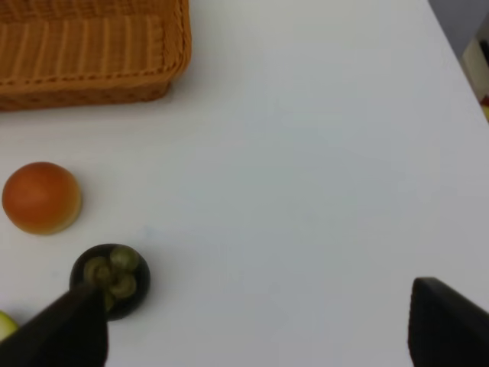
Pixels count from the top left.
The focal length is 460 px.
Input: Tell me the sideways distance I'd have to cover to line up with the mangosteen at (113, 277). Measure in mm. Number only. Use signs: + is right.
Output: -105
